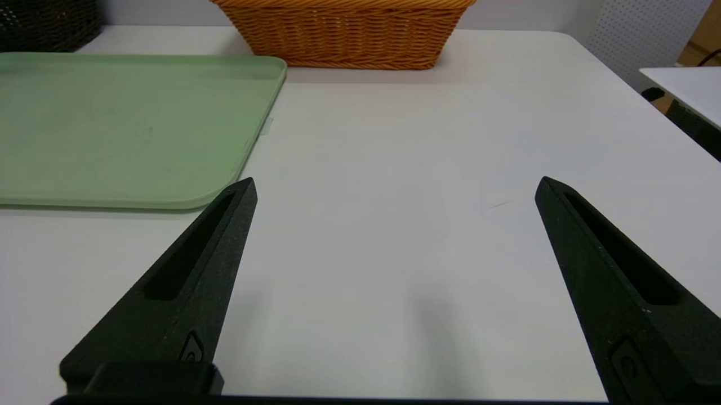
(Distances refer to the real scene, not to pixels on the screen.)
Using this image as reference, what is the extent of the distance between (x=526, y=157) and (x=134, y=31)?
1.973 feet

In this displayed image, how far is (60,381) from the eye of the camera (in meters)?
0.171

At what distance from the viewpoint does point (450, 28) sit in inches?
15.91

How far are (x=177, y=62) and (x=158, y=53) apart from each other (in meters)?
0.076

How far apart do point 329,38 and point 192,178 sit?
0.772ft

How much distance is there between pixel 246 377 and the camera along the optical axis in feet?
0.571

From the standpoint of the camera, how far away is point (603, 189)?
28.4cm

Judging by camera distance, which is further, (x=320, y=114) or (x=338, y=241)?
(x=320, y=114)

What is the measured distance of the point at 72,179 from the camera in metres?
0.285

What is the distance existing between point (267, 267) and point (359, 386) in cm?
9.1

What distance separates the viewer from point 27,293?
20.8 centimetres

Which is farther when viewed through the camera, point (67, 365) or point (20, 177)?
point (20, 177)

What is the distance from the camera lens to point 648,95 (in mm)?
1088

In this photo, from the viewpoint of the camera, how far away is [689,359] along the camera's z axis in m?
0.066

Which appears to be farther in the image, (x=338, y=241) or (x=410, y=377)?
(x=338, y=241)

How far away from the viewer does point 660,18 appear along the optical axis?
4.118 feet

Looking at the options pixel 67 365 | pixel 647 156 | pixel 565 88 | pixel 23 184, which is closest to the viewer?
pixel 67 365

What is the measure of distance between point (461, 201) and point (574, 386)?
0.137 meters

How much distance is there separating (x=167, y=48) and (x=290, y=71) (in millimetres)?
204

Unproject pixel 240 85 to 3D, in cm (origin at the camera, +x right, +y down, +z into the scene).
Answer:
(-13.9, -13.9, 41.4)

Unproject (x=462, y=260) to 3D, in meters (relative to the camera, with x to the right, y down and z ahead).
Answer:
(0.062, 0.033, 0.230)

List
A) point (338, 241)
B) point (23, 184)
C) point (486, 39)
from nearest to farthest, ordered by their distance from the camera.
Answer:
point (338, 241) → point (23, 184) → point (486, 39)

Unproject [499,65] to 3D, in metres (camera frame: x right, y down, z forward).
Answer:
(0.175, -0.183, 0.469)
